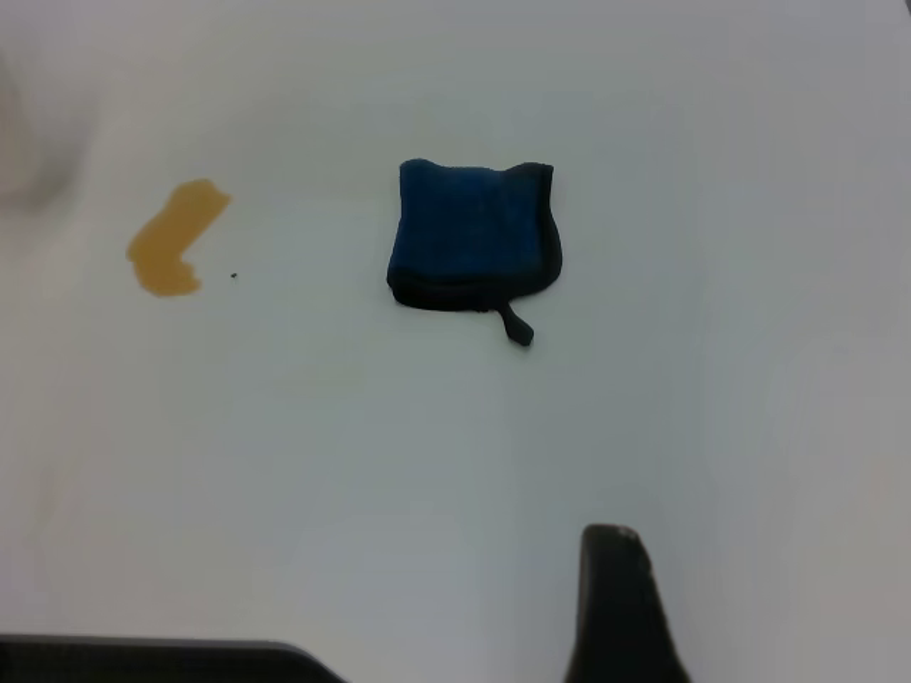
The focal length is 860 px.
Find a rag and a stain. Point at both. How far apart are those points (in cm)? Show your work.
Rag: at (473, 235), depth ~ 59.2 cm
Stain: at (178, 236), depth ~ 61.6 cm
Offset in the image plane ~ 20.8 cm
Depth offset = 61.6 - 59.2 = 2.4 cm
Distance = sqrt(offset in the image plane**2 + depth offset**2) = sqrt(20.8**2 + 2.4**2) = 20.9 cm
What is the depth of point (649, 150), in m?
0.64
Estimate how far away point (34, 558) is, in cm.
49.0
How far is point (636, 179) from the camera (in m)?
0.63
